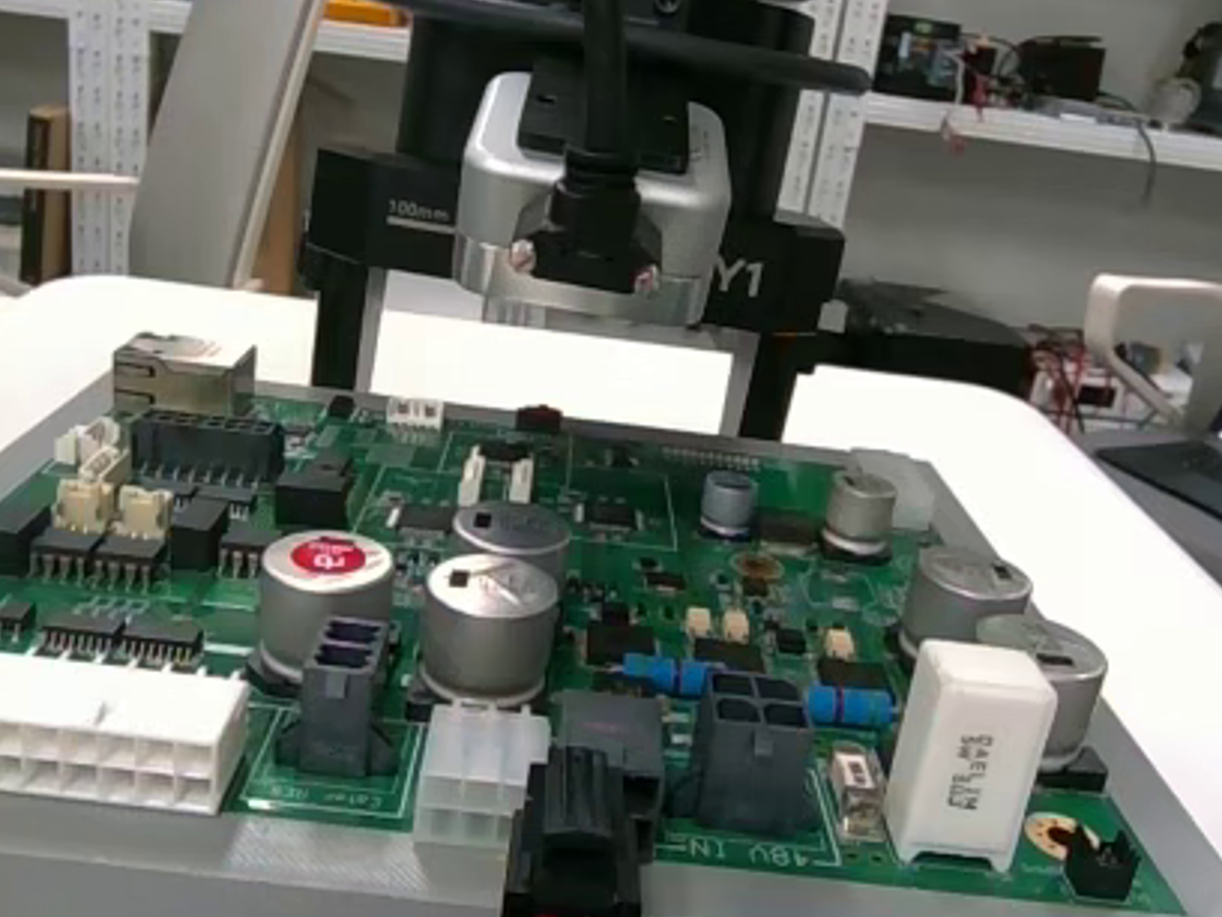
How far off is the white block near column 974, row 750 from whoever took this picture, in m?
0.137 m
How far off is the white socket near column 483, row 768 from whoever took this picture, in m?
0.135 m
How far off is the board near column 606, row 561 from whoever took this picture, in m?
0.212 m
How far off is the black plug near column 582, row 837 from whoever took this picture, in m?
0.114 m
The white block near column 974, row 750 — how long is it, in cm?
2.6 cm
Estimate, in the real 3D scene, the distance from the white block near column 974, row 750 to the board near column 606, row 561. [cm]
8.8 cm
